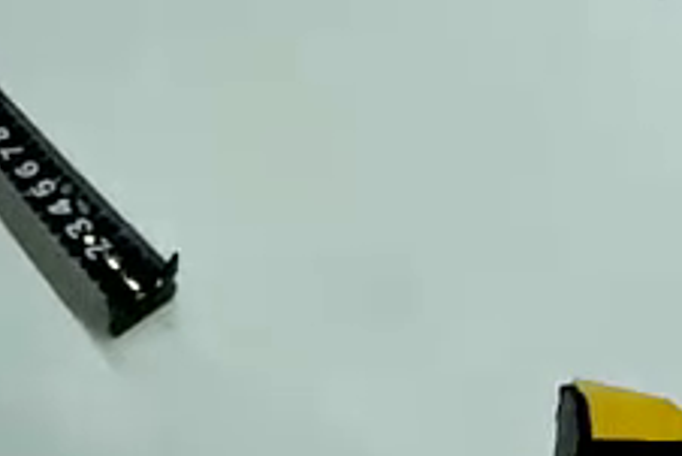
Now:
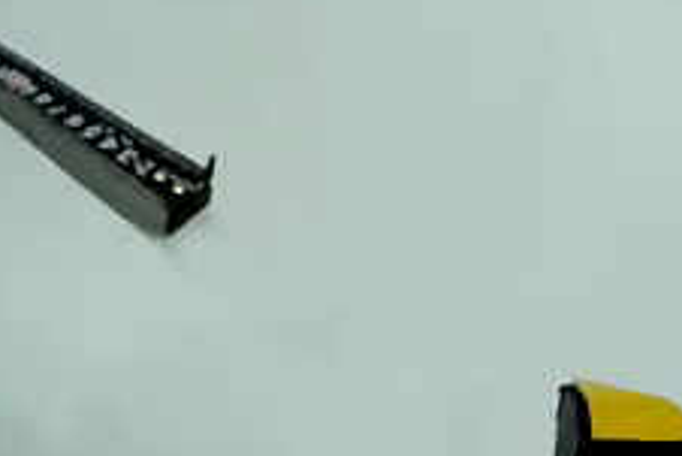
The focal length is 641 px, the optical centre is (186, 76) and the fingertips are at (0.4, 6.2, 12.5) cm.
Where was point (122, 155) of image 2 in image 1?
[73, 226]
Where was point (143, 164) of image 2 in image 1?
[96, 242]
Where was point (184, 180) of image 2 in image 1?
[142, 274]
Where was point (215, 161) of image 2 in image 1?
[181, 248]
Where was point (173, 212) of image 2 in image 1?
[123, 312]
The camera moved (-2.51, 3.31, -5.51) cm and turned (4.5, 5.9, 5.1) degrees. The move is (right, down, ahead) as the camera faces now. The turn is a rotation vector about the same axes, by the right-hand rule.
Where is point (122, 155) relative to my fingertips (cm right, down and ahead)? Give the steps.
In image 1: (73, 226)
Lens distortion: small
Corrected for the turn = (73, 226) rotated by (-4.5, -5.9, -5.1) degrees = (17, 297)
Shift in y = 297 - 155 = 142 px
Pixels from centre = 297 - 76 = 221 px
Depth = (focal length × move down - pixels from centre × move ahead) / shift = (641 × 3.31 - 221 × (-5.51)) / 142 = (2121.71 - (-1217.71)) / 142 = 3339.42 / 142 = 23.5 cm
Right of the camera = (x - centre x) × depth / focal length = (122 - 186) × 23.5 / 641 = -2.3 cm
Down from the camera = (y - centre y) × depth / focal length = (155 - 76) × 23.5 / 641 = 2.9 cm
Offset = (right, down, depth) - fingertips = (-2.3, 2.9, 23.5) - (0.4, 6.2, 12.5) = (-2.7, -3.3, 11.0) cm
If I closed now, would that point be between the fingertips? no
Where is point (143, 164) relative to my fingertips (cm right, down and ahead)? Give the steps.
In image 1: (96, 242)
Lens distortion: small
Corrected for the turn = (96, 242) rotated by (-4.5, -5.9, -5.1) degrees = (43, 311)
Shift in y = 311 - 164 = 147 px
Pixels from centre = 311 - 76 = 235 px
Depth = (focal length × move down - pixels from centre × move ahead) / shift = (641 × 3.31 - 235 × (-5.51)) / 147 = (2121.71 - (-1294.85)) / 147 = 3416.56 / 147 = 23.2 cm
Right of the camera = (x - centre x) × depth / focal length = (143 - 186) × 23.2 / 641 = -1.6 cm
Down from the camera = (y - centre y) × depth / focal length = (164 - 76) × 23.2 / 641 = 3.2 cm
Offset = (right, down, depth) - fingertips = (-1.6, 3.2, 23.2) - (0.4, 6.2, 12.5) = (-2.0, -3.0, 10.7) cm
If I closed now, would that point be between the fingertips? no
